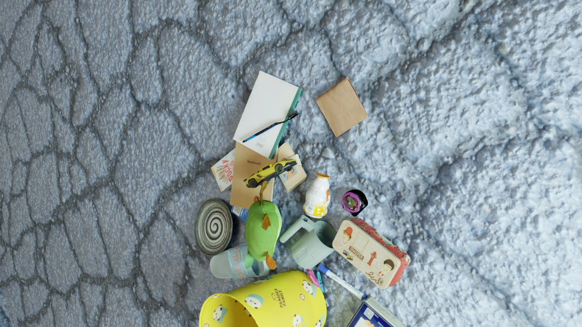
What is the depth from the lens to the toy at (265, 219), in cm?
108.1
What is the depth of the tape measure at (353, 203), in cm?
100.7
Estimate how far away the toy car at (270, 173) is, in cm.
109.7
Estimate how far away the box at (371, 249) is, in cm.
97.6
